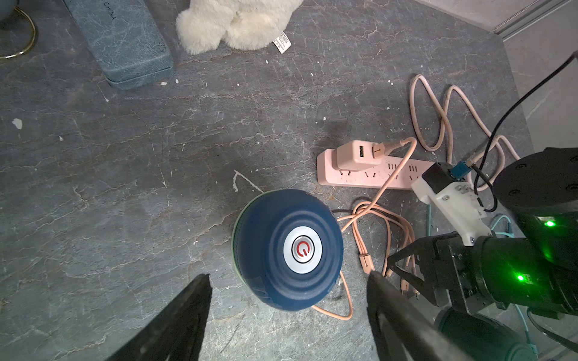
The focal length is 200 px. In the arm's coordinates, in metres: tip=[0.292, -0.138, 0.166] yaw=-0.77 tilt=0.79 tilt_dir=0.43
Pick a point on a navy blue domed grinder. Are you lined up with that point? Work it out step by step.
Navy blue domed grinder: at (272, 225)
Going straight down, the gripper lands at: (266, 270)
Offset right in the picture ~ 0.003 m
Offset up in the picture ~ 0.027 m
Picture right, in the arm's axes = (cos(yaw), sin(yaw)) = (cos(-0.77), sin(-0.77)) = (0.718, -0.696)
Picture up, in the arm's axes = (-sin(yaw), cos(yaw)) = (0.696, 0.718)
Move = offset right * picture right + offset up * picture up = 0.003 * (0.718, -0.696) + 0.027 * (0.696, 0.718) = (0.021, 0.017) m
New position = tip + move = (0.292, -0.138) + (0.021, 0.017) = (0.313, -0.121) m
Distance to move = sqrt(0.021**2 + 0.017**2) = 0.027 m
Lined up (within 0.02 m)? 0.027 >= 0.02, so no
